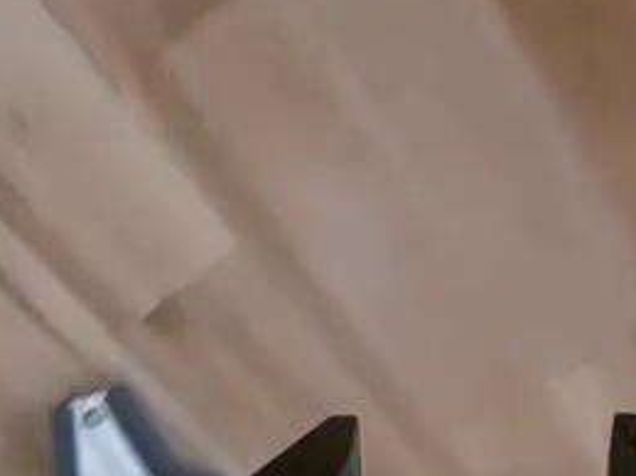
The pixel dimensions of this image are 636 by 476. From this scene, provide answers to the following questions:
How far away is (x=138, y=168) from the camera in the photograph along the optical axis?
8.20 inches

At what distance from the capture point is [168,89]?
7.96 inches

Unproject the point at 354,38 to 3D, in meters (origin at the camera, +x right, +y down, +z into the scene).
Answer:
(0.010, -0.048, 0.200)

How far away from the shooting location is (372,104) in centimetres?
20.5

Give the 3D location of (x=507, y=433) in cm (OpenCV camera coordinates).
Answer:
(5.9, 6.1, 23.9)

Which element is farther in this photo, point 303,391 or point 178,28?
point 303,391

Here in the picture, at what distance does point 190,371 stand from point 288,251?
0.045 metres

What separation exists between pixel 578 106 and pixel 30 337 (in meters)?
0.158

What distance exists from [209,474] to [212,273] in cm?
6.5

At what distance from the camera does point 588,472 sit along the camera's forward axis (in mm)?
246

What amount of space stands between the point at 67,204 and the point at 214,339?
52 mm

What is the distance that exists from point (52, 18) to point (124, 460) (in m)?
0.120

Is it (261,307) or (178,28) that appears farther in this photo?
(261,307)

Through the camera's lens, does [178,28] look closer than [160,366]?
Yes

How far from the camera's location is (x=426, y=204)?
8.43 inches

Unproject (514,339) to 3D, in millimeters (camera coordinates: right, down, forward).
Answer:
(58, 30, 229)

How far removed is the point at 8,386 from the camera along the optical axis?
0.226 metres

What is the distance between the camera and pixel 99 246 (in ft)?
0.703

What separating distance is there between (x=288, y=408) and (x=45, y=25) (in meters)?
0.117

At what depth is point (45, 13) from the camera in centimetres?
19.6

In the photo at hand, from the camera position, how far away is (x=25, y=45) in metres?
0.198
